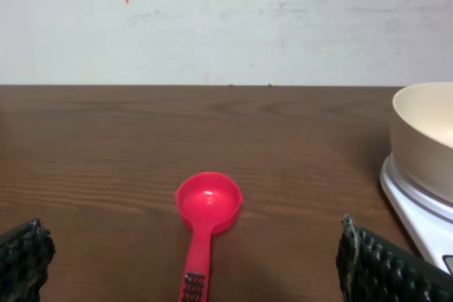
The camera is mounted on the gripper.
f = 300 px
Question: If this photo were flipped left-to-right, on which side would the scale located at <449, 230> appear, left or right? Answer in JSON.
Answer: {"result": "left"}

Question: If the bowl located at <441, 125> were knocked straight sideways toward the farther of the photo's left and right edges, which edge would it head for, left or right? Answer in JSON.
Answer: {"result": "left"}

